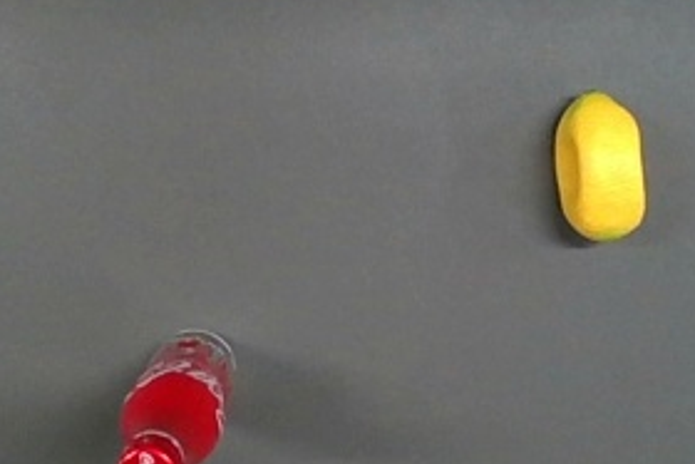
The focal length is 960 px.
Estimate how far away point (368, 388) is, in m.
0.607
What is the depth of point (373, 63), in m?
0.584
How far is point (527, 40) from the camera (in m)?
0.581
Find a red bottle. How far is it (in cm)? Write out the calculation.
Location: (177, 405)
Edge pixels: (122, 409), (222, 425)
Span in the image = √((222 - 122)² + (425 - 409)²) = 101 px
Real span ≈ 5.2 cm
Distance from the camera = focal length · real span / span in the image = 960 · 5.2 / 101 = 49.4 cm
